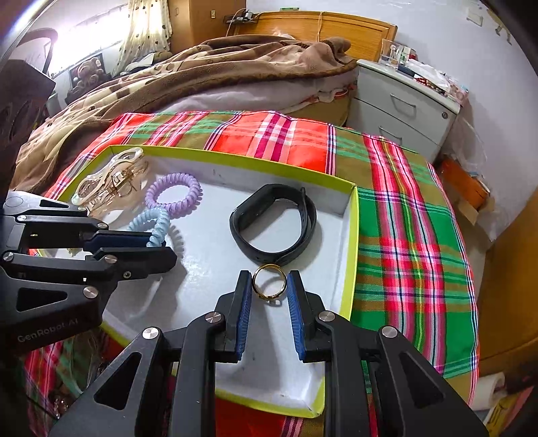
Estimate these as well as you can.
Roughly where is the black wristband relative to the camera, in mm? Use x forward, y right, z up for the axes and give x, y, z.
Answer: (152, -2, 20)
